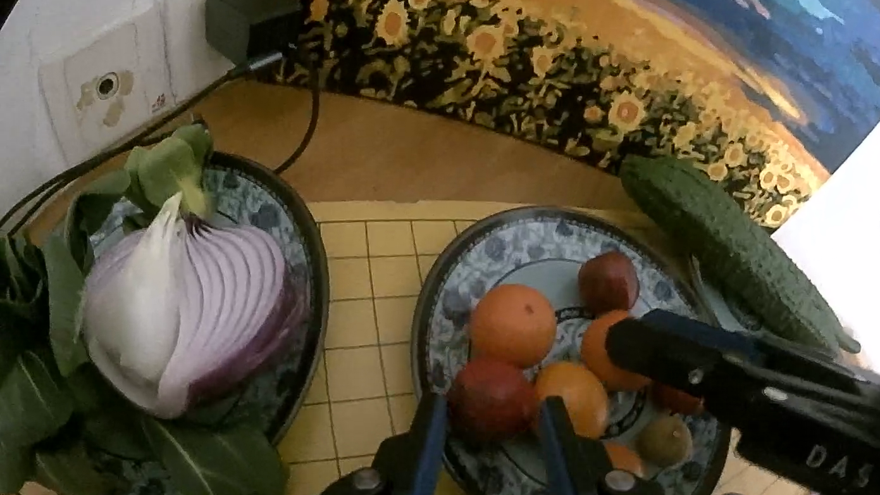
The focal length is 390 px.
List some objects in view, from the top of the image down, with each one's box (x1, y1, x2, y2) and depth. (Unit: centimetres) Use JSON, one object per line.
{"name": "green cucumber", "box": [621, 156, 860, 353], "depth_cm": 20.8}
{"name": "halved red onion", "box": [84, 217, 306, 418], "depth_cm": 9.4}
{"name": "orange fruit", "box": [469, 284, 556, 368], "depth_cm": 14.2}
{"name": "red fruit", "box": [447, 358, 539, 444], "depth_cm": 12.3}
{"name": "orange fruit", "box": [535, 361, 609, 439], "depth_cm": 13.7}
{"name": "orange fruit", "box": [604, 442, 645, 477], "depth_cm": 13.0}

